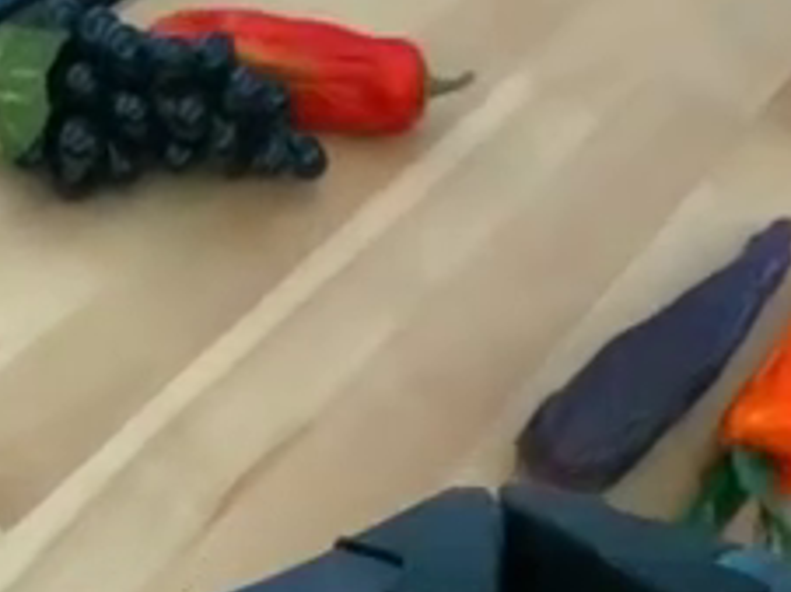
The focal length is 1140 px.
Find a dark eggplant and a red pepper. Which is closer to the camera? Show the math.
Dark eggplant: at (642, 380), depth ≈ 38.6 cm
Red pepper: at (355, 78), depth ≈ 44.0 cm
Comparison: 38.6 < 44.0
Answer: dark eggplant
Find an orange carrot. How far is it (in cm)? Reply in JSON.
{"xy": [789, 404], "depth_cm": 38.1}
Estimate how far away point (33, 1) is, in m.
0.45
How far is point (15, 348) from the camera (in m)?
0.39
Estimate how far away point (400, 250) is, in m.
0.44
